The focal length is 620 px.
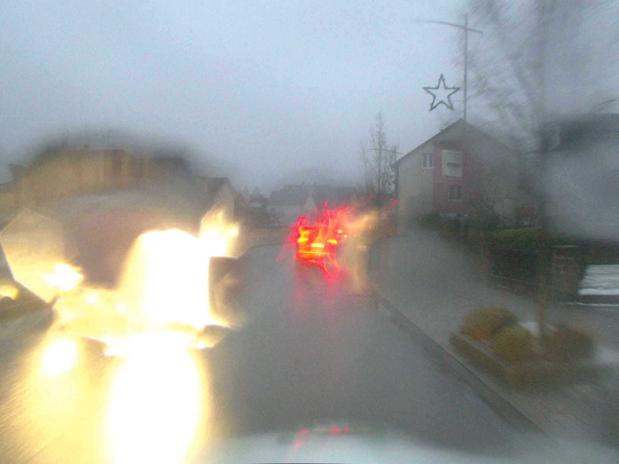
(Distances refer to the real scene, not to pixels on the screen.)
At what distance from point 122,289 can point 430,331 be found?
195 inches

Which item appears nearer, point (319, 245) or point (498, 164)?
point (498, 164)

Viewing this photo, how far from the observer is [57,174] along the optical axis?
73.9m

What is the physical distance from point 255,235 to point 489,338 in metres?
40.2

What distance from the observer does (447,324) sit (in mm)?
9975

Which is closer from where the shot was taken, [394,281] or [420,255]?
[394,281]

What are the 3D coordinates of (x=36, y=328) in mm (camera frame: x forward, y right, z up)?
(9535, -4195, -1407)

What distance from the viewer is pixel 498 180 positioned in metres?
52.6

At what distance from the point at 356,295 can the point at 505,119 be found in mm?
7822

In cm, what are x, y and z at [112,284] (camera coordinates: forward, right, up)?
(1014, -321, -82)

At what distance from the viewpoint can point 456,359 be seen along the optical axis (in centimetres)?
748

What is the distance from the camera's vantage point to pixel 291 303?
12326 millimetres

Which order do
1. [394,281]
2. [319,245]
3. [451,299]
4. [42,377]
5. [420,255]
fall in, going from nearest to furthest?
[42,377], [451,299], [394,281], [319,245], [420,255]

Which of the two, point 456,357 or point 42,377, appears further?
point 456,357

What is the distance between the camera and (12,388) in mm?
5791

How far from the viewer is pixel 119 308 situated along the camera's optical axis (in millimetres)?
10063

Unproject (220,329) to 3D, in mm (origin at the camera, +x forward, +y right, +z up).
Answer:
(9100, -1297, -1351)

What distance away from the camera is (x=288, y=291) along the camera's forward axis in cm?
1481

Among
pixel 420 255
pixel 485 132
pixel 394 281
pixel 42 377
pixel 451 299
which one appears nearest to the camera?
pixel 42 377

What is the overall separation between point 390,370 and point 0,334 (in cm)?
534

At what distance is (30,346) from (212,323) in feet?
8.96

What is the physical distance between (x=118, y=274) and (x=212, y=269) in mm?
3104

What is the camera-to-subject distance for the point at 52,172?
7388cm
